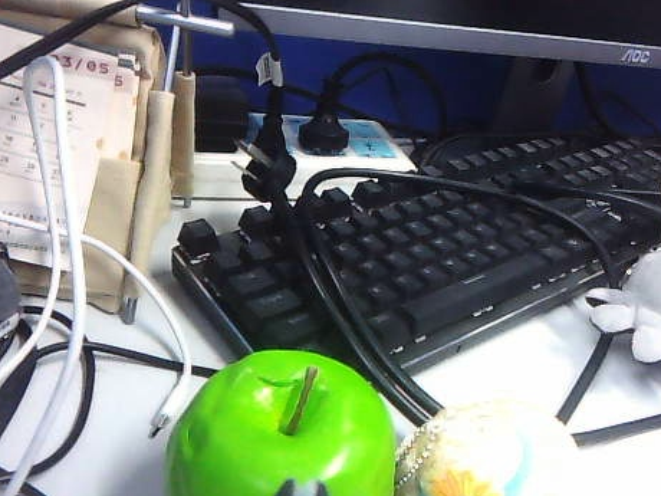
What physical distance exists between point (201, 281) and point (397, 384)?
4.65 inches

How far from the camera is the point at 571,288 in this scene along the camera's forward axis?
1.348 feet

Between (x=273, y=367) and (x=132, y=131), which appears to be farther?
(x=132, y=131)

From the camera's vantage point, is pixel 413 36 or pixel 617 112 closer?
pixel 413 36

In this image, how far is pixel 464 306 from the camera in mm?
357

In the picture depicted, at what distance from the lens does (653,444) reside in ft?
1.093

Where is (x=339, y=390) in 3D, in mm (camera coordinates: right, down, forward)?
(3, 50, 231)

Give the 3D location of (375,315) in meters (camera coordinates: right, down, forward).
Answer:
(0.023, 0.035, 0.337)

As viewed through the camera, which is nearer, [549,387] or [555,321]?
[549,387]

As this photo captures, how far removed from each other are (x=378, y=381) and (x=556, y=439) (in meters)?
0.085

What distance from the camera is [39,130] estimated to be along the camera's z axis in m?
0.331

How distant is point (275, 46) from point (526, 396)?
25.5 cm

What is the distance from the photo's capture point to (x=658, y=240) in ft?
1.527

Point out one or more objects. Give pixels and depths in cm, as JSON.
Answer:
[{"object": "green apple", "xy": [280, 457], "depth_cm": 20.8}, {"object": "black keyboard", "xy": [434, 250], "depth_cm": 39.1}]

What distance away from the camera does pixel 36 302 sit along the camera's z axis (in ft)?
1.120

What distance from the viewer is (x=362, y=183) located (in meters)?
0.433

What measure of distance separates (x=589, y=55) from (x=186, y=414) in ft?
1.265

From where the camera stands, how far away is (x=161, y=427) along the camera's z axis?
0.295 meters
